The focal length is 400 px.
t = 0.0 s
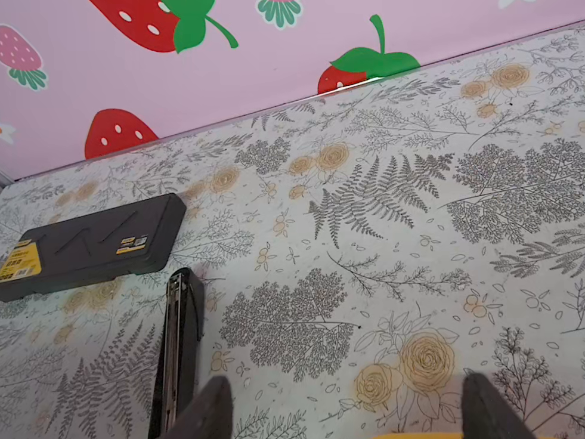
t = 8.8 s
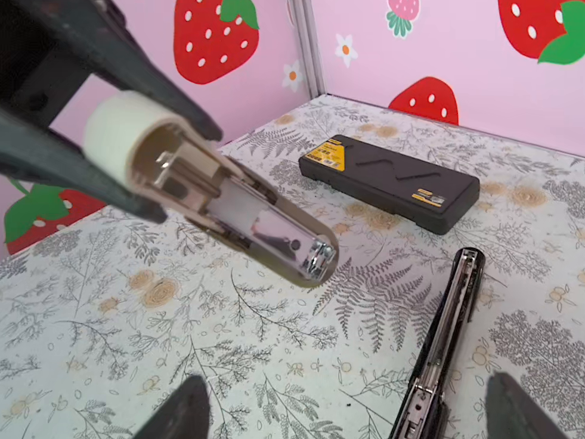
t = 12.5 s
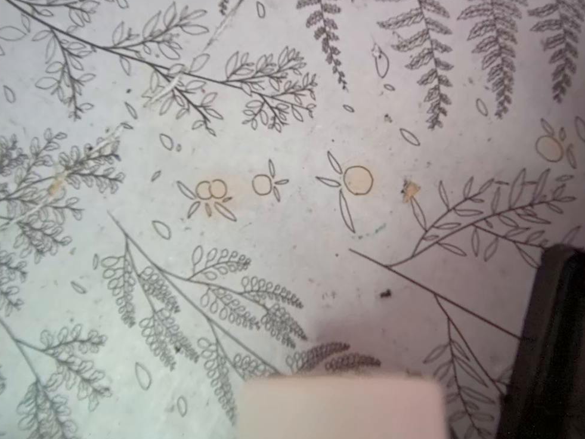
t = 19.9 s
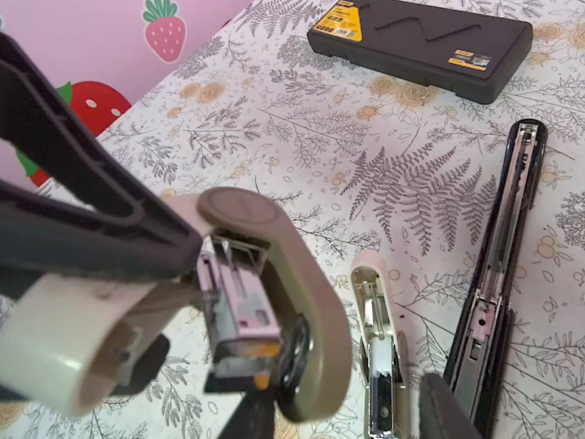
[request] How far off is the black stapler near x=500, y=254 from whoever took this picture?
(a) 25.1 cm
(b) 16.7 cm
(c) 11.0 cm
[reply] (a)
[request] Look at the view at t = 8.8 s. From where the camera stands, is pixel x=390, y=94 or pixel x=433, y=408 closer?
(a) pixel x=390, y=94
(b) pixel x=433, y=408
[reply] (b)
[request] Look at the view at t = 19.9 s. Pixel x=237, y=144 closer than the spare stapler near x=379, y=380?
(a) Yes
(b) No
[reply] (b)
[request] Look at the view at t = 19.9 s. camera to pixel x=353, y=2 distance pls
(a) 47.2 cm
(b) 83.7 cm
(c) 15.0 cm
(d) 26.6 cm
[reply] (a)
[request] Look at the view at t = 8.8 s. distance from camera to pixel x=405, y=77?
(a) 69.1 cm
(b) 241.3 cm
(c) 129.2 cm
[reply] (a)
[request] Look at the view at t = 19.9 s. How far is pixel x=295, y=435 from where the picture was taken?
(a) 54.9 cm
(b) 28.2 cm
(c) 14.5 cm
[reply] (b)
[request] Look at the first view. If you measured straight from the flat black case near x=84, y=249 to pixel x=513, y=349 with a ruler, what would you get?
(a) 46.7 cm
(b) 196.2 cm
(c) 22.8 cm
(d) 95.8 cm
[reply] (a)
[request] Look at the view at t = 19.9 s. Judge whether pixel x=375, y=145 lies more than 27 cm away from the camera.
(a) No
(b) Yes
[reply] (b)
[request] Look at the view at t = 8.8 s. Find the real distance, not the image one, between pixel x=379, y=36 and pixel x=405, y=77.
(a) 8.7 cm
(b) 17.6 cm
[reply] (a)
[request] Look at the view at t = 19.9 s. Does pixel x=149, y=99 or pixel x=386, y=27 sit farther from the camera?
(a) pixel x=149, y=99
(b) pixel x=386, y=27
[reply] (a)
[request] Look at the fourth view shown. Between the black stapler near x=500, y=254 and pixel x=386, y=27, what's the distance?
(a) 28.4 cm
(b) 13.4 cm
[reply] (a)
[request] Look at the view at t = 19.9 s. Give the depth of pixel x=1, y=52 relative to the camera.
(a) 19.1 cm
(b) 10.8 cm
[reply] (b)
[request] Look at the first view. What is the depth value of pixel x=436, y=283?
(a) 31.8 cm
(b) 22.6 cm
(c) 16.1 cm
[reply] (a)
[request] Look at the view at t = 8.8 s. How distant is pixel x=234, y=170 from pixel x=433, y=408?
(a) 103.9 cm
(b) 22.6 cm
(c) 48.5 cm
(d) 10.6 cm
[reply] (b)
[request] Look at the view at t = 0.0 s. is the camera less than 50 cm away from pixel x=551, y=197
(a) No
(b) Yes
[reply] (b)
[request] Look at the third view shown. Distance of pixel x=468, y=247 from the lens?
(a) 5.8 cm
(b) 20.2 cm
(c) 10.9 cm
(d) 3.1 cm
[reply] (c)
